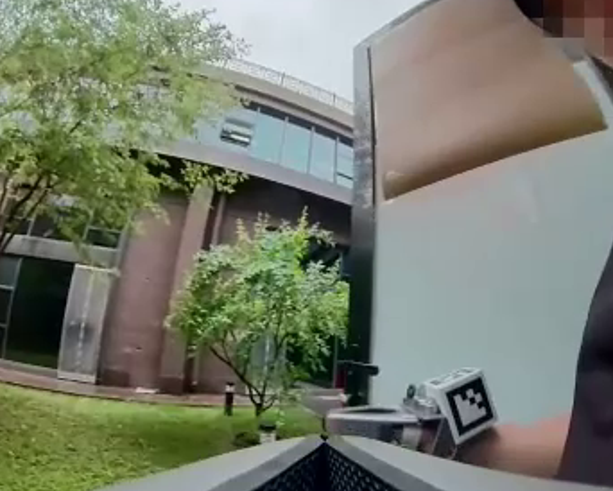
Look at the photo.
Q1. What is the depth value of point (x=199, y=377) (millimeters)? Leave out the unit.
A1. 4542

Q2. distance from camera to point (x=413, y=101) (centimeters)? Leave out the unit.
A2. 73.4

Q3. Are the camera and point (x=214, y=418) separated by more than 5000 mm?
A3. No

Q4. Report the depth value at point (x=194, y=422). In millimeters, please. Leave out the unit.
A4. 3009

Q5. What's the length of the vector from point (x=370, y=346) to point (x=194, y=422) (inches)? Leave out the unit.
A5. 142.8

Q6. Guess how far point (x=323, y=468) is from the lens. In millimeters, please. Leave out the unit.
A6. 81

